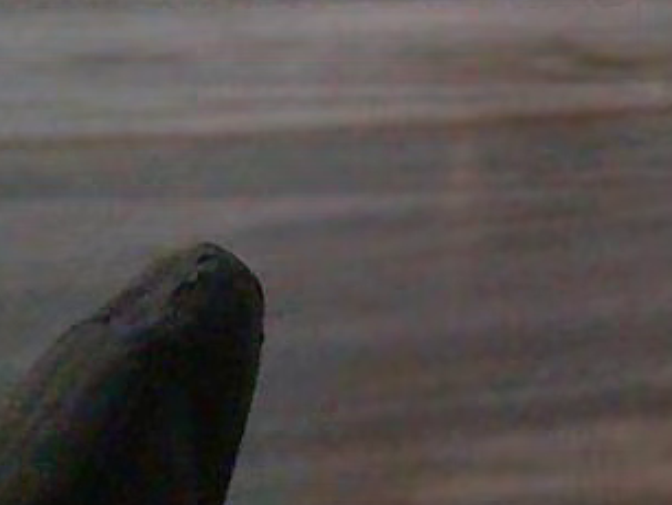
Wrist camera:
Seen from the camera, the spot at x=330, y=181 lies at a depth of 253 mm.
From where the picture was taken, the spot at x=532, y=490 is about 152 mm away.
The range from the camera to the spot at x=260, y=106 is 300 mm.
The distance of the spot at x=260, y=106 from the spot at x=330, y=181 is about 59 mm.
The spot at x=255, y=115 has a depth from the camera of 295 mm.
